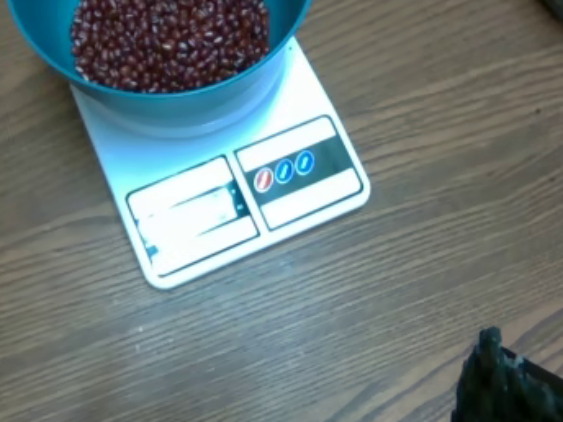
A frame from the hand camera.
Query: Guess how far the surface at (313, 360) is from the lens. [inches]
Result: 12.9in
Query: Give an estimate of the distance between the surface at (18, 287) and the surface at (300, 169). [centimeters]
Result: 18.9cm
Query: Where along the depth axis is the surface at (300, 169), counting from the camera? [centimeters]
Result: 33.9cm
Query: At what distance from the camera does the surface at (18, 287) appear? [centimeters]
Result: 31.3cm
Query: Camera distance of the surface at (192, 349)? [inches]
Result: 12.5in
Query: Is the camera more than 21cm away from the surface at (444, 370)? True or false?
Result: true
